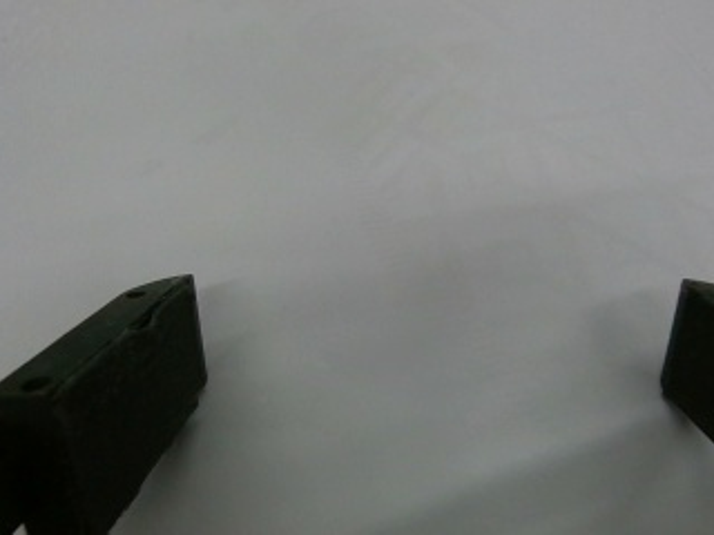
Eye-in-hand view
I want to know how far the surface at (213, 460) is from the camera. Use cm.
10.1 centimetres.
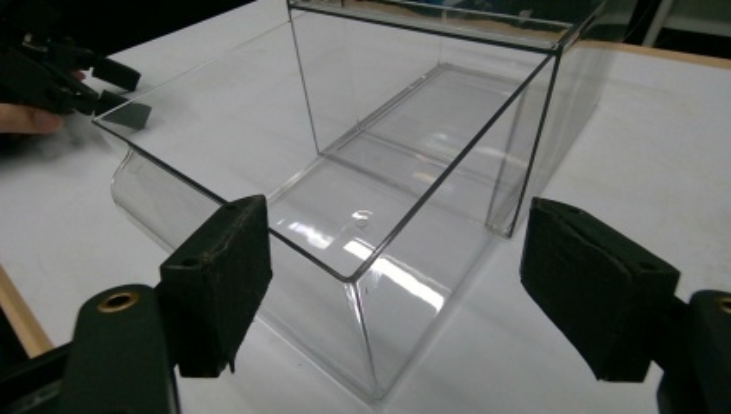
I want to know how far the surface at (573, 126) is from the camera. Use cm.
24.7 centimetres.
